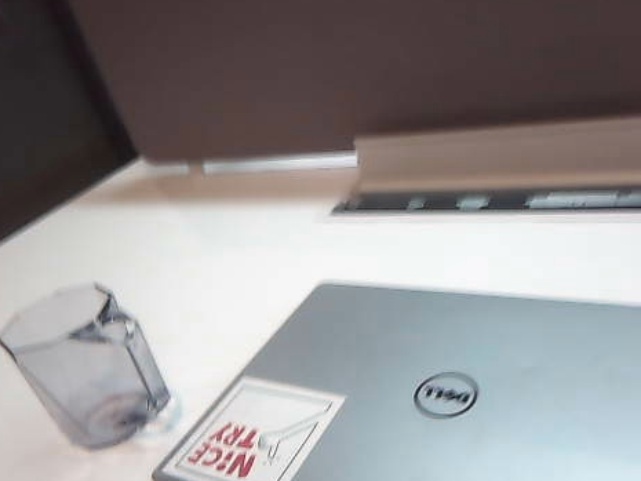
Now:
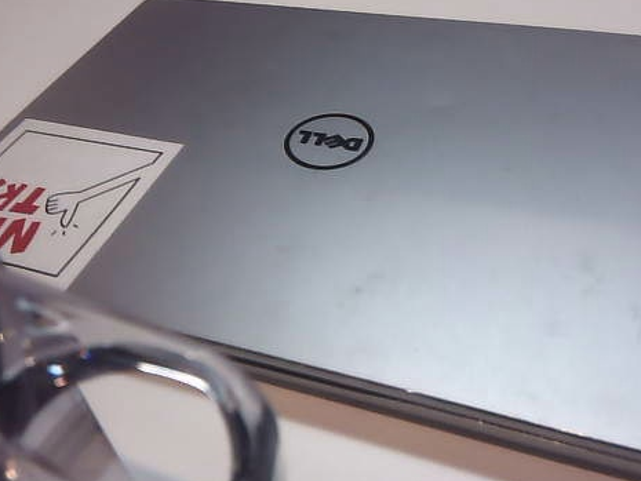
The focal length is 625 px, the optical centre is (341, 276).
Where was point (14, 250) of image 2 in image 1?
[240, 475]
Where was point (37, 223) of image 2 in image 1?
[254, 456]
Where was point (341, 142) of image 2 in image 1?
[455, 395]
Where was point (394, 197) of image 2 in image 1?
[493, 441]
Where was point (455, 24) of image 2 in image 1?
[539, 299]
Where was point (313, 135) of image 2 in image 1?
[435, 389]
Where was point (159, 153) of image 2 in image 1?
[330, 403]
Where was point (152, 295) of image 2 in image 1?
out of view
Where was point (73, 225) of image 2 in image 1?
[276, 457]
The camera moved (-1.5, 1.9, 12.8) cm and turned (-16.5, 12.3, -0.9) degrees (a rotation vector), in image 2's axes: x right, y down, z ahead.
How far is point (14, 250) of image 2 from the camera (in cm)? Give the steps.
In image 1: (240, 475)
Lens distortion: small
Corrected for the turn = (240, 475) rotated by (16.5, -12.3, 0.9) degrees = (101, 291)
Shift in x = 101 - 14 = 87 px
Pixels from centre = 101 - 341 = -240 px
Depth = (focal length × move right - pixels from centre × move ahead) / shift = (625 × (-1.5) - (-240) × 12.8) / 87 = (-937.5 - (-3072)) / 87 = 2134.5 / 87 = 24.5 cm
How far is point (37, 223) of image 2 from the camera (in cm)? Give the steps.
In image 1: (254, 456)
Lens distortion: small
Corrected for the turn = (254, 456) rotated by (16.5, -12.3, 0.9) degrees = (115, 273)
Shift in x = 115 - 37 = 78 px
Pixels from centre = 115 - 341 = -226 px
Depth = (focal length × move right - pixels from centre × move ahead) / shift = (625 × (-1.5) - (-226) × 12.8) / 78 = (-937.5 - (-2892.8)) / 78 = 1955.3 / 78 = 25.1 cm
